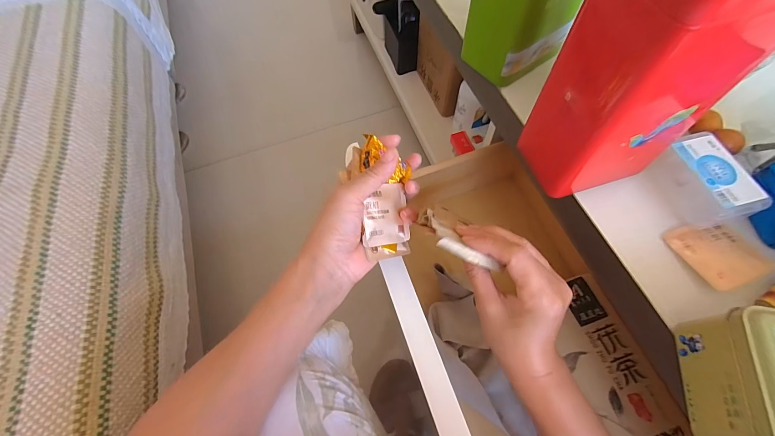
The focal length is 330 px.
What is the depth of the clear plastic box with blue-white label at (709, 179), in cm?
27.9
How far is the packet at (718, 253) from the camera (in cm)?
26.4
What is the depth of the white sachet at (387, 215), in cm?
30.0
